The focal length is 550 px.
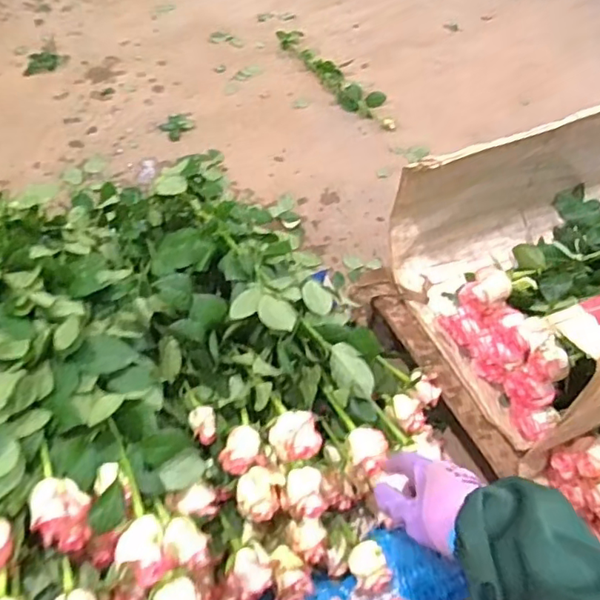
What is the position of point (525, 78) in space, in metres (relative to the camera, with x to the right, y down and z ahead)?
(0.677, -0.666, 1.637)

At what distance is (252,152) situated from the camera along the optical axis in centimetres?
133.2

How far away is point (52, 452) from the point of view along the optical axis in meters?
0.56

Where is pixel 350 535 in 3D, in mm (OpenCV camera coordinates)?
(63, 297, 686)

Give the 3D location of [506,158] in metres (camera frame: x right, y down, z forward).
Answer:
(0.321, -0.221, 0.849)

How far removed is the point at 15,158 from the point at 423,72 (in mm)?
1163

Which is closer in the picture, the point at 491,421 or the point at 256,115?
the point at 491,421

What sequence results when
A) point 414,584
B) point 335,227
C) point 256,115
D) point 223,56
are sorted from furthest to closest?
1. point 223,56
2. point 256,115
3. point 335,227
4. point 414,584

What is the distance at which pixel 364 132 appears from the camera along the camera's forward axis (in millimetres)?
1401

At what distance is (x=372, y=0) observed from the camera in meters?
1.90

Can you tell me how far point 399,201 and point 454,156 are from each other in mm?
119

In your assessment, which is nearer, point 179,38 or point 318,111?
point 318,111

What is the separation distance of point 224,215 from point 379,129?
0.65 meters

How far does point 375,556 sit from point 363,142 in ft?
3.30

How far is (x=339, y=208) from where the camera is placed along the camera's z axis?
1196mm

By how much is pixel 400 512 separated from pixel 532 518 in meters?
0.12

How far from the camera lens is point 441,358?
83.4 centimetres

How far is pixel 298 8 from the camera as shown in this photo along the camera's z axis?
1859 millimetres

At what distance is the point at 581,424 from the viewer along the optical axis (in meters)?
0.61

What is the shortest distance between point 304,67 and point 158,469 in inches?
51.20

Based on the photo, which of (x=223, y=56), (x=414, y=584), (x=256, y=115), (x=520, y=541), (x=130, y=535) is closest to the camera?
(x=520, y=541)

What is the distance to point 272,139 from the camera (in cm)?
137.6

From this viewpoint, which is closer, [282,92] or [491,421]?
[491,421]
